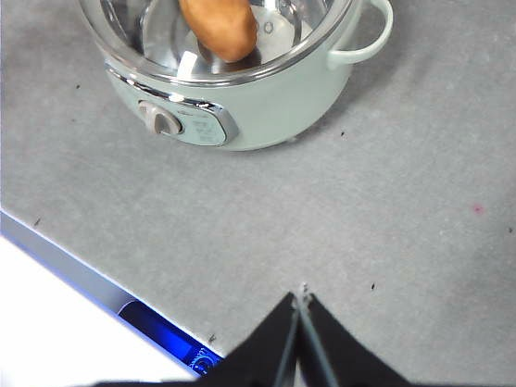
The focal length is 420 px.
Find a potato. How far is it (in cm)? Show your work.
Pixel: (223, 23)
Edges: (193, 31), (256, 31)
Span in pixels = 256 - 193 = 63 px
Real span ≈ 5.7 cm
Depth = focal length * real span / span in pixels = 420 * 5.7 / 63 = 38.0 cm
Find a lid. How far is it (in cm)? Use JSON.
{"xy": [146, 34], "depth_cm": 42.8}
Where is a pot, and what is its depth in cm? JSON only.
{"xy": [254, 102], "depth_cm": 34.4}
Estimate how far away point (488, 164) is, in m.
0.440
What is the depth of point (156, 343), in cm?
40.5
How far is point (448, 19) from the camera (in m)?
0.485
